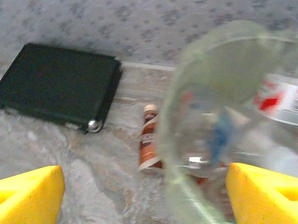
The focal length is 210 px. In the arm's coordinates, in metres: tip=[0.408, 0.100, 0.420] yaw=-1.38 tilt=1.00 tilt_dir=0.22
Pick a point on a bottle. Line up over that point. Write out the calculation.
Bottle: at (149, 140)
Where the gripper would land: (157, 214)
Offset right in the image ≈ -0.010 m
Offset up in the image ≈ 0.138 m
Image right, in the arm's axes = (cos(yaw), sin(yaw)) = (cos(-1.38), sin(-1.38)) = (0.190, -0.982)
Image up, in the arm's axes = (-sin(yaw), cos(yaw)) = (0.982, 0.190)
Move = offset right × image right + offset up × image up = -0.010 × (0.190, -0.982) + 0.138 × (0.982, 0.190) = (0.134, 0.036) m
New position = tip + move = (0.408, 0.100) + (0.134, 0.036) = (0.542, 0.136) m
Length of the move = √(0.134² + 0.036²) = 0.139 m
Lined up before moving (within 0.02 m)? 0.139 ≥ 0.02, so no
